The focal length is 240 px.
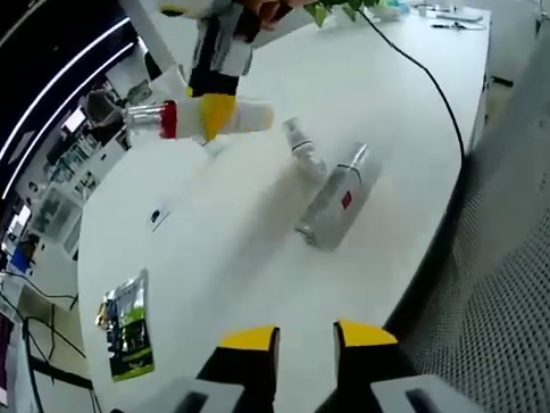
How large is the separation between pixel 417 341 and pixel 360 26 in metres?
1.089

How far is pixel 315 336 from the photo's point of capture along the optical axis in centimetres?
17.2

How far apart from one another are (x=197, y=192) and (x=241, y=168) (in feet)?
0.283

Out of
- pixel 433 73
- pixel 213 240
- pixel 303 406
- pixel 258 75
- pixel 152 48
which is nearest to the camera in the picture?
pixel 303 406

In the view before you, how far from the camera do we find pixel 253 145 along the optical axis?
39.9 centimetres

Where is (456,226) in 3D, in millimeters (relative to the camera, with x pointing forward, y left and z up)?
(176, -167, -18)

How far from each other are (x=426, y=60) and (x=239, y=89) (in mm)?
534

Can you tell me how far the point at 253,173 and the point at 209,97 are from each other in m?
0.162

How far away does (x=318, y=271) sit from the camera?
0.208m

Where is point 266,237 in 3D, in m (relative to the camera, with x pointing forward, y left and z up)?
(0.259, 0.009, -0.033)

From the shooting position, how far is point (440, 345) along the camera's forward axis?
0.121 m

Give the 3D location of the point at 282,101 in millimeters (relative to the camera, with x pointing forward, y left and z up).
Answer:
(471, -11, 219)

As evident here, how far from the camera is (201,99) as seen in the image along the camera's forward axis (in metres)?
0.208

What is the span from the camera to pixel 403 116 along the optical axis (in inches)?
11.33

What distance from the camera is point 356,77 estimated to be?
0.422 metres

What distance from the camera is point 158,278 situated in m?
0.301

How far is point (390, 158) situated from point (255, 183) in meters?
0.179

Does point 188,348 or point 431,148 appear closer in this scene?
point 188,348

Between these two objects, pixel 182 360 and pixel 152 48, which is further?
pixel 152 48

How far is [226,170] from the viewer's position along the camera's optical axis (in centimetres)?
38.5

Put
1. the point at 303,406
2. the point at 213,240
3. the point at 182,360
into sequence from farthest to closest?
the point at 213,240
the point at 182,360
the point at 303,406

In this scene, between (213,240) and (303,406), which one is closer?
(303,406)

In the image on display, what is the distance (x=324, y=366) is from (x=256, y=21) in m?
0.292
